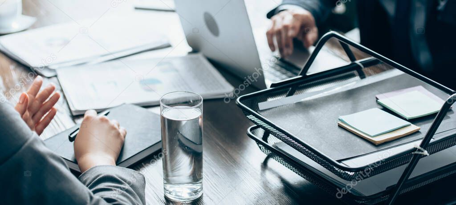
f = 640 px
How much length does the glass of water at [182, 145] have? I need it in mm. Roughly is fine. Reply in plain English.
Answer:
The span of the glass of water at [182, 145] along its longest direction is 141 mm.
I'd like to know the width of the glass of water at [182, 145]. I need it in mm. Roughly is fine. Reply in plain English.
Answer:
The span of the glass of water at [182, 145] from edge to edge is 52 mm.
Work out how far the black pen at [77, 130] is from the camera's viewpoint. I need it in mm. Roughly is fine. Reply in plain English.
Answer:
The black pen at [77, 130] has a depth from the camera of 928 mm.
